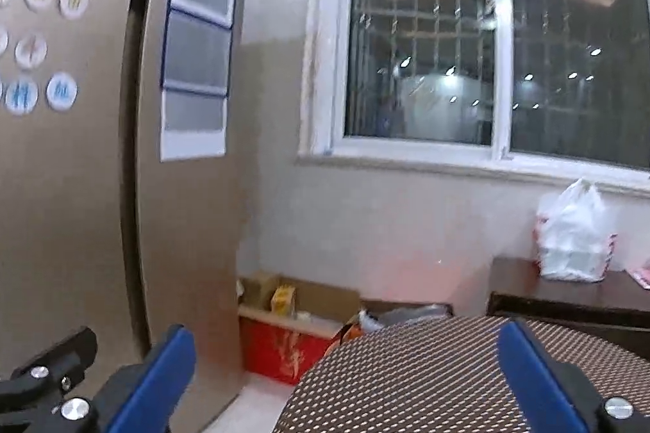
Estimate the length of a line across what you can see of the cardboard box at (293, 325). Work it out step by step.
True span ≈ 43.5 cm
Edge pixels: (281, 380), (303, 280)
Apparent span = √((303 - 281)² + (380 - 280)²) = 102 px
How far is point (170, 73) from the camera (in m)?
0.916
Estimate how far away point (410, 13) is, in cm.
147.9
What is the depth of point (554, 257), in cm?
109.3
